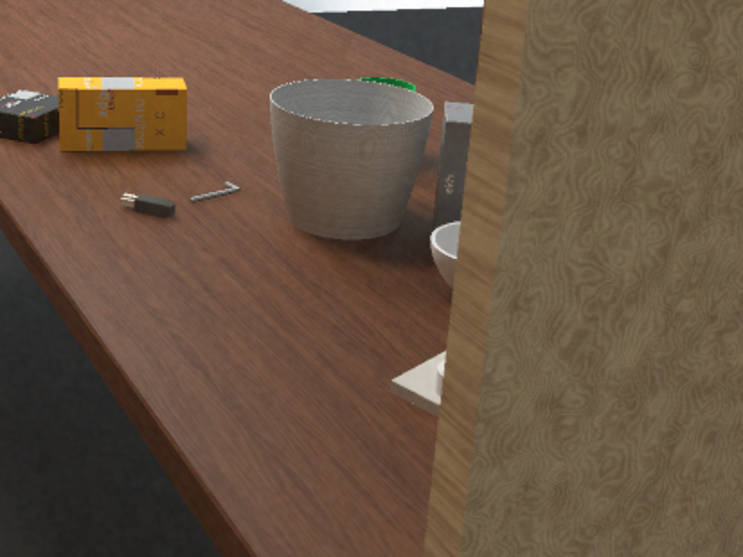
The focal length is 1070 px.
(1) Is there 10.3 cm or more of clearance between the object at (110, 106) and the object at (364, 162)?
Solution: yes
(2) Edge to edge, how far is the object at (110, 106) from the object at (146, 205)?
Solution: 15.2 cm
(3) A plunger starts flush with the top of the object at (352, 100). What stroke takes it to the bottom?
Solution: 10.9 cm
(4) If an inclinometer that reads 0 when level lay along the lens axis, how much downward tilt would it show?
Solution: 25°
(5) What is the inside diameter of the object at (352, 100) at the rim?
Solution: 14.6 cm
